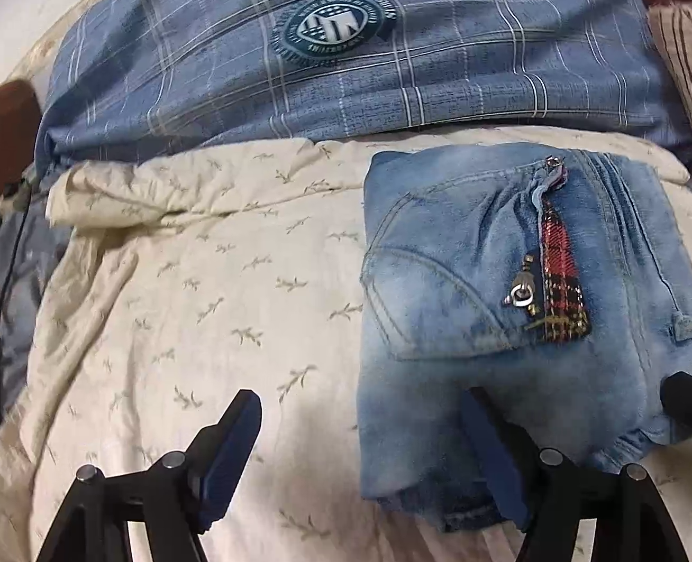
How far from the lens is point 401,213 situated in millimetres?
173

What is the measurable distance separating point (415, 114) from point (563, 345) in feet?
1.013

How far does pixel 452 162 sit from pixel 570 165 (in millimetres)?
76

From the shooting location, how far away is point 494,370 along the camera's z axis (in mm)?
106

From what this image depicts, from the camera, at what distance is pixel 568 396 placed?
89 mm

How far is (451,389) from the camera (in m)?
0.109

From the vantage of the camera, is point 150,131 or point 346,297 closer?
point 346,297

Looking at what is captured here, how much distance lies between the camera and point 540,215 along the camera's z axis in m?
0.129

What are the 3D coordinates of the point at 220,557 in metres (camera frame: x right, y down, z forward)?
(-0.062, 0.128, 0.102)

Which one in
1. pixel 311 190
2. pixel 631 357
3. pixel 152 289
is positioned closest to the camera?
pixel 631 357

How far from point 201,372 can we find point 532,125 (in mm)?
424

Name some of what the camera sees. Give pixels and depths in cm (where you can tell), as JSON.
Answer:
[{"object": "blue plaid pillow", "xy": [360, 51], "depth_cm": 32.2}, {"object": "dark cable", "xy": [6, 284]}, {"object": "cream leaf-print sheet", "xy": [211, 284], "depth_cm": 24.6}]

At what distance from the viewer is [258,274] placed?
23.9 centimetres

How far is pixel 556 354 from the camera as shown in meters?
0.099

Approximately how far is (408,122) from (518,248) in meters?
0.266

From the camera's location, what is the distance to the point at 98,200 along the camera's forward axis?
0.933 feet

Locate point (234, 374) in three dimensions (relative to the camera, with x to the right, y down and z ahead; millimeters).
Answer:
(-66, 53, 175)

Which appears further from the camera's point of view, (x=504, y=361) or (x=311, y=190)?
(x=311, y=190)
